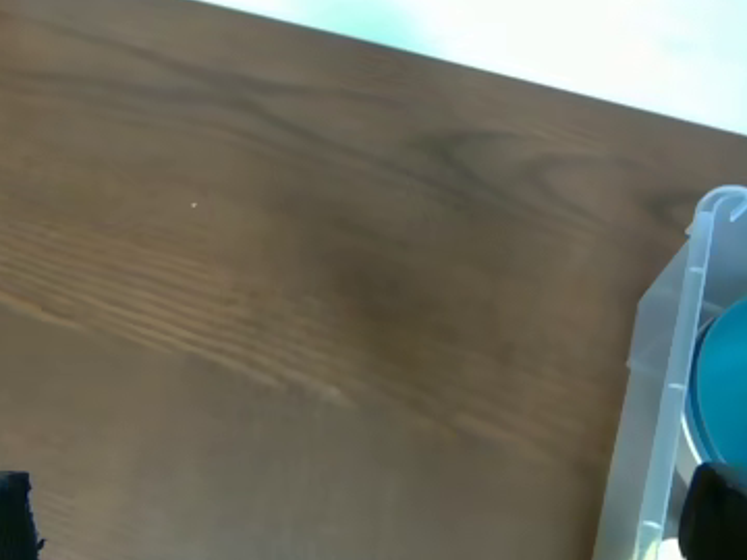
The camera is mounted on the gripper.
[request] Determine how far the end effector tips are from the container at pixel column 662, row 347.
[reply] approx 0.395 meters
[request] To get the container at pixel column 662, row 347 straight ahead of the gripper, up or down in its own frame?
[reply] down
